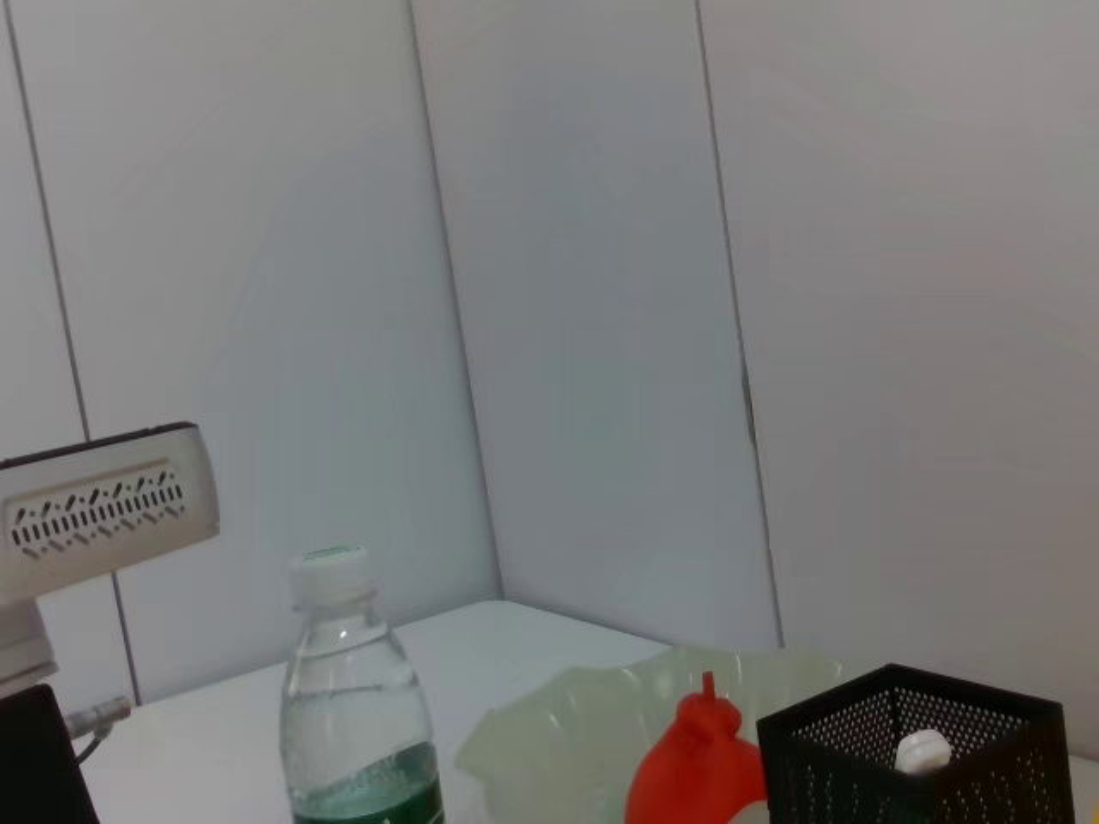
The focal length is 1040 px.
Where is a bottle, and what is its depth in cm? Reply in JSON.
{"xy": [354, 704], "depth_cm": 40.3}
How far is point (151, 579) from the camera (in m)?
0.860
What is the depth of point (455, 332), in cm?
101.0
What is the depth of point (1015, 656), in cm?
55.6
